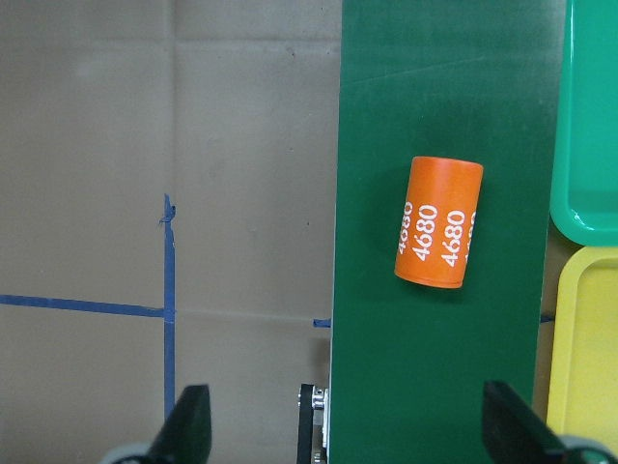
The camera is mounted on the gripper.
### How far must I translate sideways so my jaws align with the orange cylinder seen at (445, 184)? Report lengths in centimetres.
Right: 7.4 cm

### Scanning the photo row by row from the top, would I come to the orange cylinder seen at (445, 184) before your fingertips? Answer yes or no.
Yes

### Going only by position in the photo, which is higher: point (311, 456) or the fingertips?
The fingertips

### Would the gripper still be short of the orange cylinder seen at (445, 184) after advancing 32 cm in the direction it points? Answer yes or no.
No

